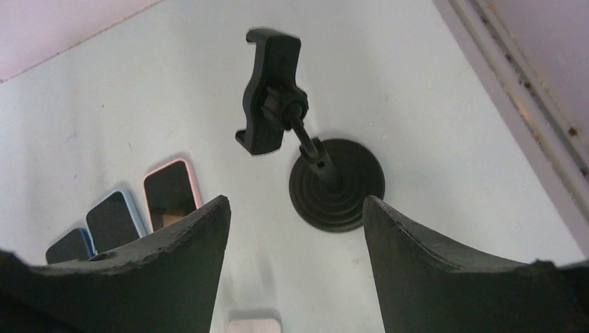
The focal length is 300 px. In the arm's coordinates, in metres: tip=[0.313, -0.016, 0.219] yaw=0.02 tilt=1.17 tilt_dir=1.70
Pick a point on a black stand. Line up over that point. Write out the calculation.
Black stand: at (334, 207)
Going straight down, the gripper lands at: (343, 228)
Offset right in the image ≈ -0.010 m
Offset up in the image ≈ 0.023 m
Image right, in the arm's axes = (cos(yaw), sin(yaw)) = (cos(0.02), sin(0.02)) = (1.000, 0.020)
Image up, in the arm's axes = (-sin(yaw), cos(yaw)) = (-0.020, 1.000)
Move = offset right × image right + offset up × image up = -0.010 × (1.000, 0.020) + 0.023 × (-0.020, 1.000) = (-0.010, 0.023) m
New position = tip + move = (0.313, -0.016) + (-0.010, 0.023) = (0.303, 0.007) m
Length of the move = √((-0.010)² + 0.023²) = 0.025 m
Already lined up (within 0.02 m)? 0.025 ≥ 0.02, so no
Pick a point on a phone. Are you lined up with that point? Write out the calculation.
Phone: at (172, 197)
Going straight down, the gripper lands at: (343, 228)
Offset right in the image ≈ -0.224 m
Offset up in the image ≈ 0.046 m
Image right, in the arm's axes = (cos(yaw), sin(yaw)) = (cos(0.02), sin(0.02)) = (1.000, 0.020)
Image up, in the arm's axes = (-sin(yaw), cos(yaw)) = (-0.020, 1.000)
Move = offset right × image right + offset up × image up = -0.224 × (1.000, 0.020) + 0.046 × (-0.020, 1.000) = (-0.225, 0.042) m
New position = tip + move = (0.313, -0.016) + (-0.225, 0.042) = (0.088, 0.026) m
Length of the move = √((-0.225)² + 0.042²) = 0.229 m
Lined up (within 0.02 m)? 0.229 ≥ 0.02, so no
